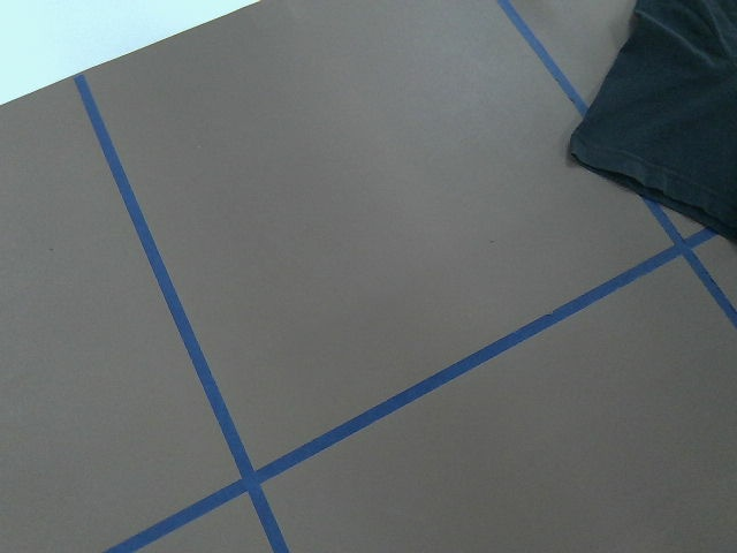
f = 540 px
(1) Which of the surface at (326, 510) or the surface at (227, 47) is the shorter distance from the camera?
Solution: Closer: the surface at (326, 510)
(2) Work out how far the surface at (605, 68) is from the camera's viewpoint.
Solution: Close to 50.9 cm.
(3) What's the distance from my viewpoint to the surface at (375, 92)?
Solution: I'd estimate 49.8 cm.
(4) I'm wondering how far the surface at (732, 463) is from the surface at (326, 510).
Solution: It comes to 31.0 cm.
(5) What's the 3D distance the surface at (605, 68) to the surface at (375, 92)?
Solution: About 22.1 cm, straight-line.
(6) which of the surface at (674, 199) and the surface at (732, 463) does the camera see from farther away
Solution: My answer is the surface at (674, 199).
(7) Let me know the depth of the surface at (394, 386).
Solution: The depth is 42.0 cm.
